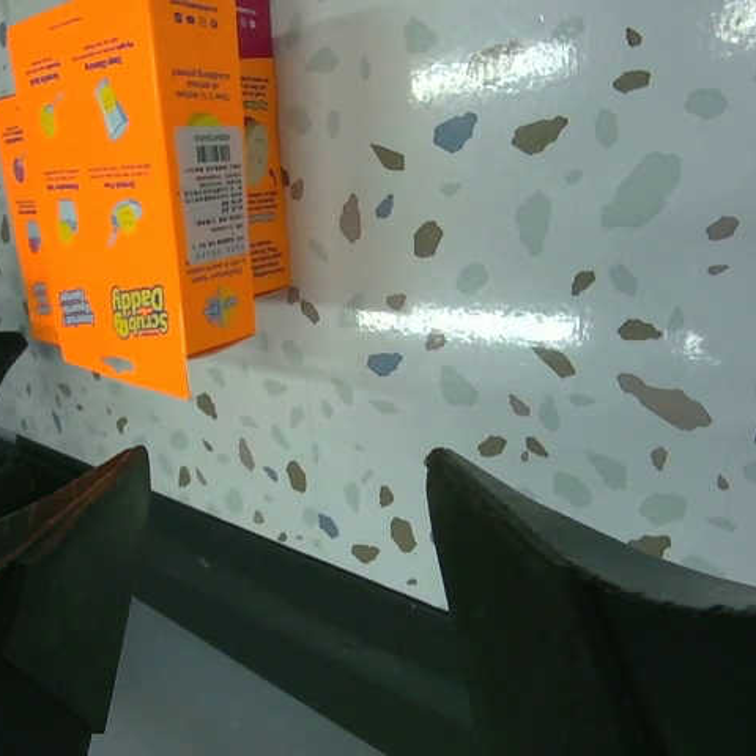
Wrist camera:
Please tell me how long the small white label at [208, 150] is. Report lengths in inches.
1.9 inches.
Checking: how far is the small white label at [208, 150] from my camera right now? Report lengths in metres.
0.231 metres.
